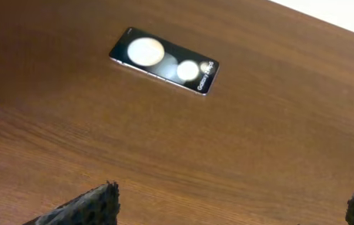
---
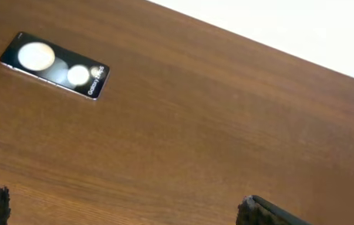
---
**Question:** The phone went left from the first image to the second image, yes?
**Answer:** yes

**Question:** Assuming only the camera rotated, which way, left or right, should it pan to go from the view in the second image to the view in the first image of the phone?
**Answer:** left

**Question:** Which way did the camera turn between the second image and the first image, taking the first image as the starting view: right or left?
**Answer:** right

